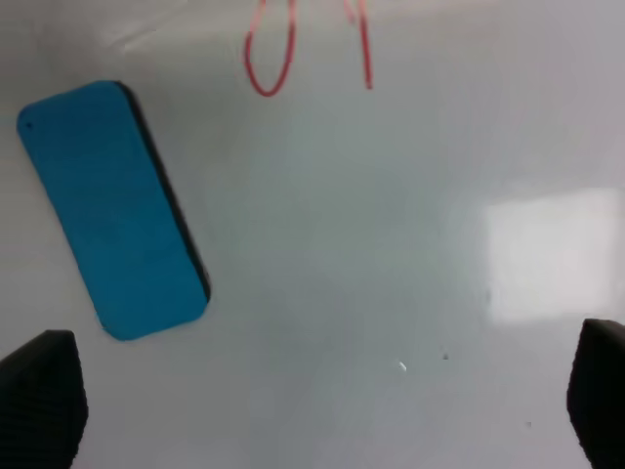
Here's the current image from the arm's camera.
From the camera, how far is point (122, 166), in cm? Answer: It's about 26.0 cm away.
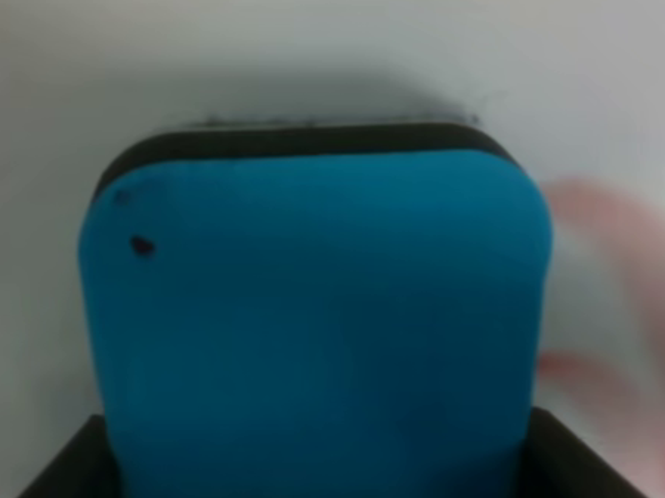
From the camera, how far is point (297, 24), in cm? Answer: It's about 10.5 cm away.
